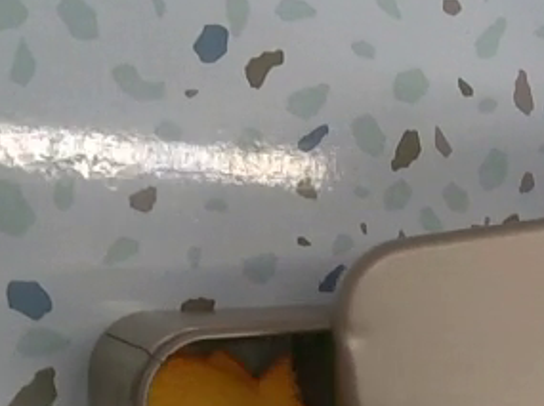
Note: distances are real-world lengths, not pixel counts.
* **straight-line distance pixel (52,103) to pixel (203,31):** 62 millimetres
* **straight-line distance pixel (403,220) to pixel (71,370):** 151 millimetres
* **straight-line distance pixel (140,162) to pixel (180,313):** 55 millimetres
* **distance from camera to pixel (140,162):** 271 millimetres
